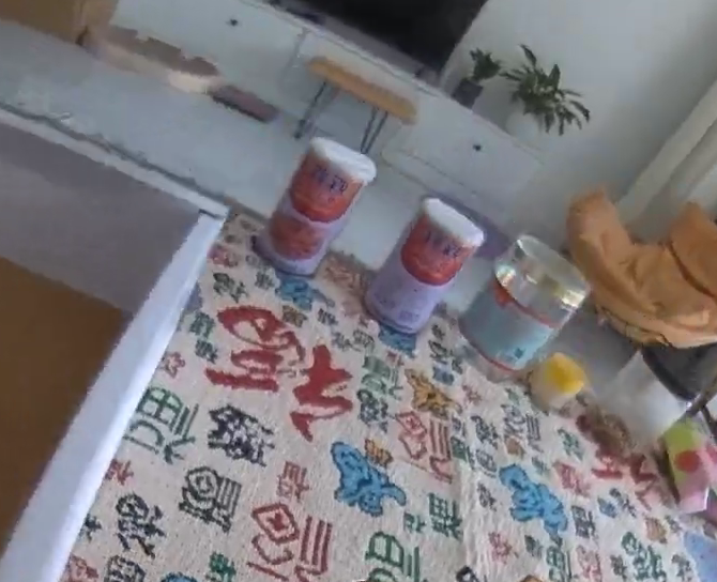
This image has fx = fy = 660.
- The spot at pixel (360, 285) is it farther from camera than the spot at pixel (29, 454)? Yes or no?
= Yes.
- The spot at pixel (125, 350) is it farther from camera than the spot at pixel (242, 41)? Yes or no?
= No.
- The spot at pixel (65, 411) is it farther from camera than the spot at pixel (467, 78)? Yes or no?
= No.
- What depth does the camera see the spot at pixel (244, 83) at in inches? Digits only.
= 113.9
- Could you tell me how far apart the spot at pixel (244, 83) and the spot at pixel (29, 454) really are in inches? Digits only.
= 110.2
